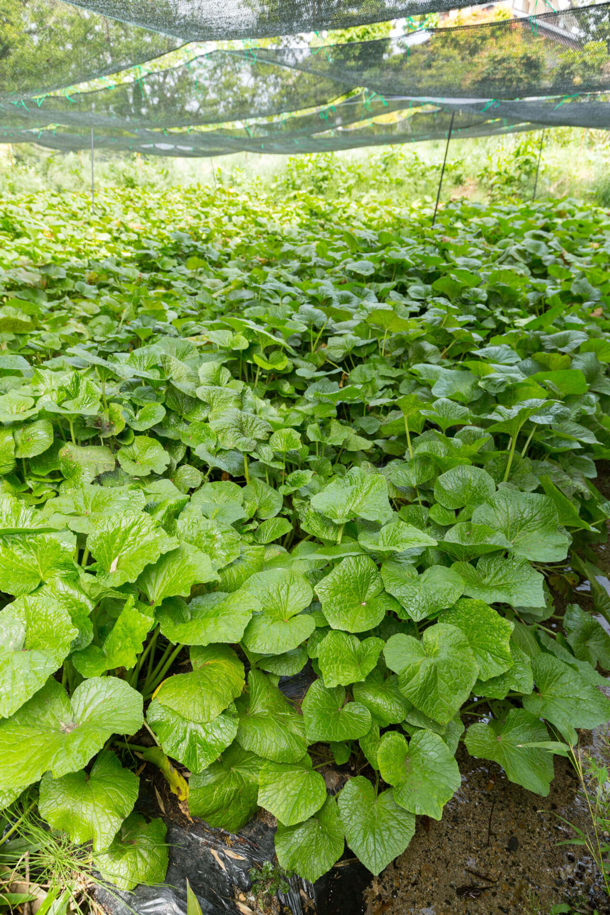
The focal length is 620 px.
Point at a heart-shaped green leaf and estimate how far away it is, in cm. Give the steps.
Location: (90, 800)
Edge pixels: (45, 819), (138, 780)
Span in pixels = sqrt((138 - 45)**2 + (819 - 780)**2) = 101 px
Real span ~ 13.1 cm
Distance = focal length * real span / span in pixels = 620 * 13.1 / 101 = 80.4 cm
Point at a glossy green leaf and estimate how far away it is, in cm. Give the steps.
Location: (374, 823)
Edge pixels: (350, 778), (392, 859)
Span in pixels = sqrt((392 - 350)**2 + (859 - 778)**2) = 91 px
Real span ~ 12.9 cm
Distance = focal length * real span / span in pixels = 620 * 12.9 / 91 = 87.9 cm
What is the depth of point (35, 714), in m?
0.826
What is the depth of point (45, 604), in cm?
87.1
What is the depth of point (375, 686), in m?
0.976
